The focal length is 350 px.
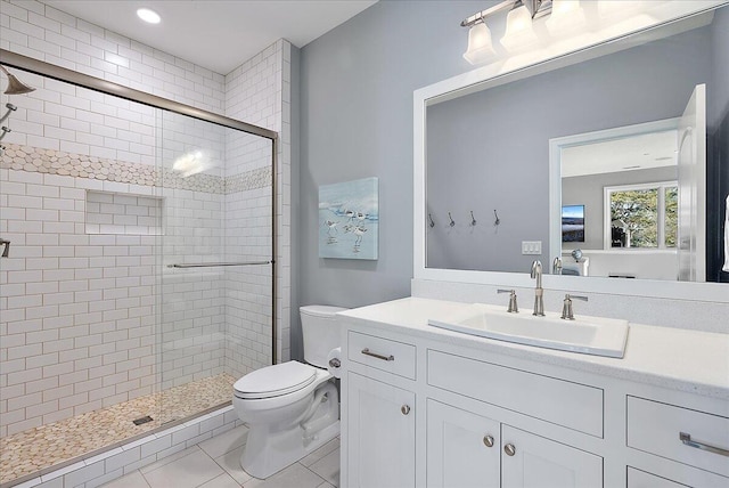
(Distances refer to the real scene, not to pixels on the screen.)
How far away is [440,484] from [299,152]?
2.21m

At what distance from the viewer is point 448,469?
117cm

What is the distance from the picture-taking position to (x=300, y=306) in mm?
2617

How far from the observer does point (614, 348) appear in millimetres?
935

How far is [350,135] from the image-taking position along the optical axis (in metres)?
2.30

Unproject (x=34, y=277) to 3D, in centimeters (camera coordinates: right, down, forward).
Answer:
(-203, 21, 216)

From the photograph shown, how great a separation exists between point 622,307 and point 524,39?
118cm

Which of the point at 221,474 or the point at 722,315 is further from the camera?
the point at 221,474

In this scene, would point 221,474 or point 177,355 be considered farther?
point 177,355

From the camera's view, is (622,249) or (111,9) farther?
(111,9)

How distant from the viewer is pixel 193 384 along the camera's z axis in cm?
221

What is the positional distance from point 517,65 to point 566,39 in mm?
200

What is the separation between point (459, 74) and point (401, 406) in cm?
157

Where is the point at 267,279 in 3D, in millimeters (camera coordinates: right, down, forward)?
(-700, 258, 2527)

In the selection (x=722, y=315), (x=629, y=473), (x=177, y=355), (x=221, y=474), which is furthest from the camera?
(x=177, y=355)

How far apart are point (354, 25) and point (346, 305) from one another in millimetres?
1825

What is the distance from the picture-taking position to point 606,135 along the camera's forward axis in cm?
138

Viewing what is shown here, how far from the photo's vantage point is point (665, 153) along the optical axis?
4.15ft

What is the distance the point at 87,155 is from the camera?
7.82ft

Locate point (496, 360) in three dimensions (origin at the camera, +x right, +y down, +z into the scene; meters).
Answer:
(0.40, 0.36, 1.07)

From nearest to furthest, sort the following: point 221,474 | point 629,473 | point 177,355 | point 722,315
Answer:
point 629,473
point 722,315
point 221,474
point 177,355

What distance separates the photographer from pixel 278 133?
254cm

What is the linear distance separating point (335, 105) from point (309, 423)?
2.01 meters
